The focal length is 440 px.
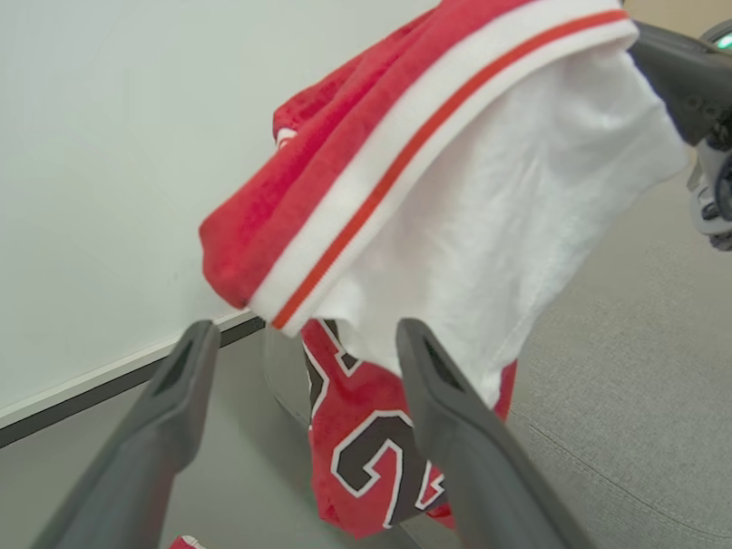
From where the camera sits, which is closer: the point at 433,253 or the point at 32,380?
the point at 433,253

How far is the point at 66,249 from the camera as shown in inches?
21.55

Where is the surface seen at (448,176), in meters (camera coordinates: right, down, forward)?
(0.024, -0.029, 0.138)

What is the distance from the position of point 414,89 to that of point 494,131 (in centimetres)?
3.0

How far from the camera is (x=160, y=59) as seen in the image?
0.54 m

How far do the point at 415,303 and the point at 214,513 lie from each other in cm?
60.3

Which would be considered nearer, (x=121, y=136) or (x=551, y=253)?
(x=551, y=253)

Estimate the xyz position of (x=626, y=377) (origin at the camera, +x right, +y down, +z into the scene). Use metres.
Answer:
(0.244, 0.098, 0.450)

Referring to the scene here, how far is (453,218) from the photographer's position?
140 mm

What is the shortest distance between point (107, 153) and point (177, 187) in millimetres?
116

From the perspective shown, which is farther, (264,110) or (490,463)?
(264,110)

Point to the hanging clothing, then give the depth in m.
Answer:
[442,204], 0.140 m

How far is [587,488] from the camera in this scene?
1.269ft

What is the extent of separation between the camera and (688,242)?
0.69 meters

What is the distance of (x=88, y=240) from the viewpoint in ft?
1.86

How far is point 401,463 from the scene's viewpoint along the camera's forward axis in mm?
193

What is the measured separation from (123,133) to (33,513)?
0.54 m

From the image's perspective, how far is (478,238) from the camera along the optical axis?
0.474 ft
